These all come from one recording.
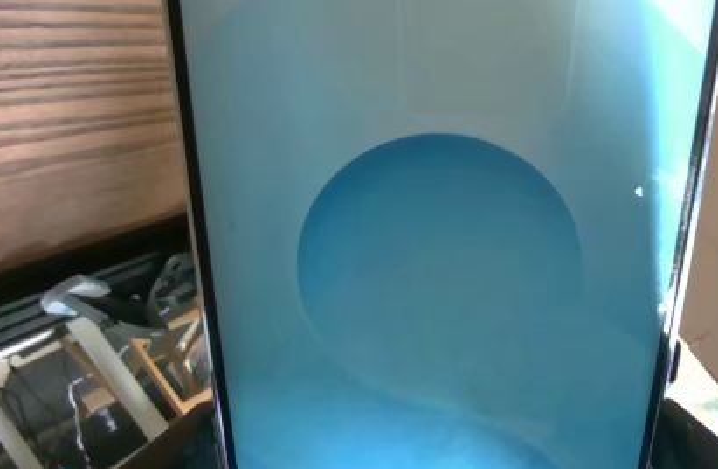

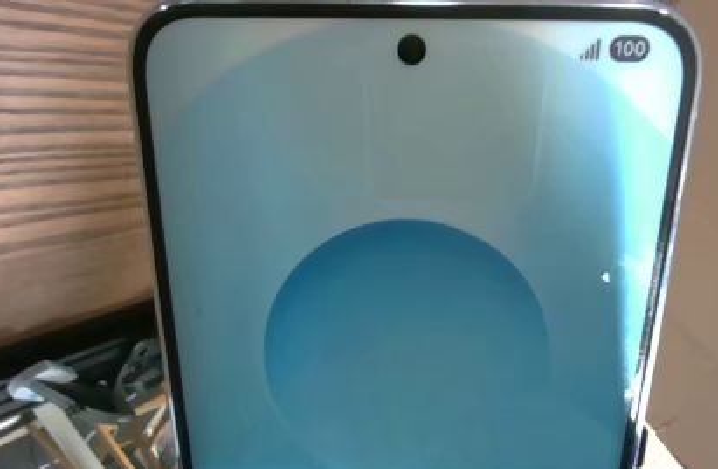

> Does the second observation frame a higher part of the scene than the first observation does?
yes
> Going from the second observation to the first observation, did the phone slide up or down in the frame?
up
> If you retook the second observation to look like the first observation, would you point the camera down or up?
down
